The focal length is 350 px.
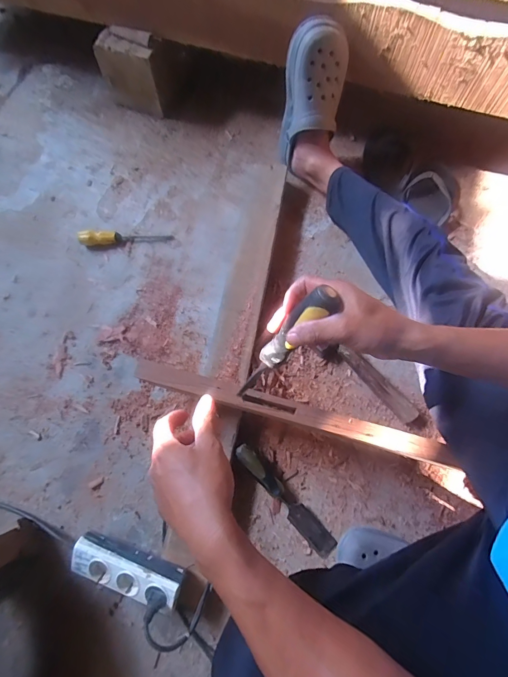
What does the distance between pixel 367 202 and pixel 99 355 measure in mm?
605

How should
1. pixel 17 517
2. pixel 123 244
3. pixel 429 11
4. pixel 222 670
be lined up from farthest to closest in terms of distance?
pixel 123 244 > pixel 17 517 > pixel 429 11 > pixel 222 670

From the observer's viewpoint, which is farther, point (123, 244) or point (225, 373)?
point (123, 244)

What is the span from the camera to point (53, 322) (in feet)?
2.441

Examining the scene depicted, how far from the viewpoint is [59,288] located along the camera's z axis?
76.5cm

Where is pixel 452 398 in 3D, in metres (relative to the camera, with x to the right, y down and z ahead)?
(0.290, 0.088, 0.507)

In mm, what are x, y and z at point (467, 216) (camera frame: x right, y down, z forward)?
(480, -275, 784)

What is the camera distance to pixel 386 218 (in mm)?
618

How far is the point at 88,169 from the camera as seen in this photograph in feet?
2.806

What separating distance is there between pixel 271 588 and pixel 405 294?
485 millimetres

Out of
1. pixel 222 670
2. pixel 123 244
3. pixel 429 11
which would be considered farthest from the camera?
pixel 123 244

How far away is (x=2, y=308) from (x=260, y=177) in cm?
63.9

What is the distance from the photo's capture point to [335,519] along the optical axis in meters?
0.629

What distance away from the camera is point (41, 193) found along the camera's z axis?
82.9 cm

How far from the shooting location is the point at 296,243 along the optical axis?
77.9cm

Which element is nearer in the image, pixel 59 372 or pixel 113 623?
pixel 113 623

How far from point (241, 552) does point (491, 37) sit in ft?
2.713

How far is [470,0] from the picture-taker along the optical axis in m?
0.544

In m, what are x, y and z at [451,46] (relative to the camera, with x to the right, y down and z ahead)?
(0.340, -0.503, 0.600)

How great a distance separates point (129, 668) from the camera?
579 millimetres

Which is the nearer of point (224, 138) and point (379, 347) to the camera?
point (379, 347)

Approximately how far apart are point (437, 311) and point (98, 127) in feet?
3.003

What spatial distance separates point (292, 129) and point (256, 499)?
728 mm
